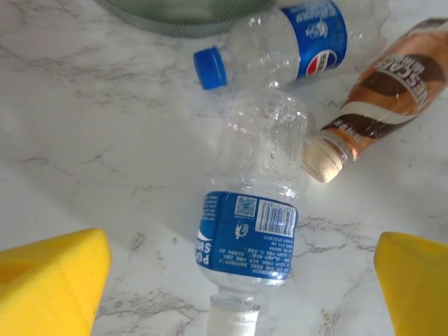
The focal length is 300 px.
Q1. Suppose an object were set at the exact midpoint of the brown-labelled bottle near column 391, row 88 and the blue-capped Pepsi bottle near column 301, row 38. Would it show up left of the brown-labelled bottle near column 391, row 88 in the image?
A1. Yes

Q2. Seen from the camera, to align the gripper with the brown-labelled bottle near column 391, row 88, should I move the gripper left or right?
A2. Right

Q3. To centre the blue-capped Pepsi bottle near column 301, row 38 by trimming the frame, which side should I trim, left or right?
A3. Left

